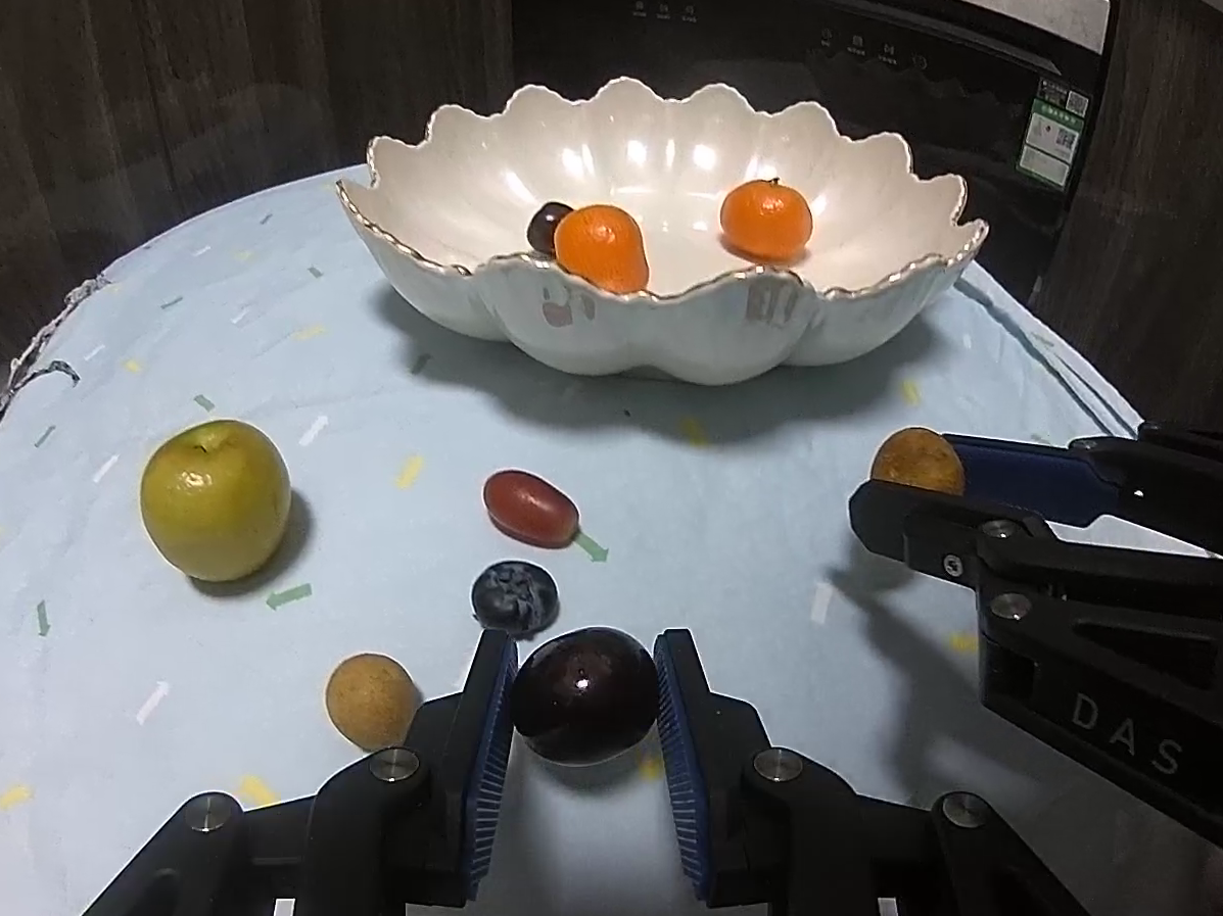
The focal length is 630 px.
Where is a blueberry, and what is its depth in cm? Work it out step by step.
Position in the image: (515, 593)
Edge pixels: (471, 598), (558, 598)
Apparent size = 558 - 471 = 87 px
True size ≈ 2.2 cm
Distance from the camera = focal length · true size / apparent size = 630 · 2.2 / 87 = 15.9 cm
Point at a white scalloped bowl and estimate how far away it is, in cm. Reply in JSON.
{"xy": [447, 205], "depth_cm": 29.6}
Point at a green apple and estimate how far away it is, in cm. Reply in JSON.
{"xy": [214, 491], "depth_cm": 14.9}
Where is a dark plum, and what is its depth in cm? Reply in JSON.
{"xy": [589, 689], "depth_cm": 10.3}
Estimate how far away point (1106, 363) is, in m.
0.390
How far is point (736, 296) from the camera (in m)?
0.158
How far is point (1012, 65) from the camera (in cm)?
30.5
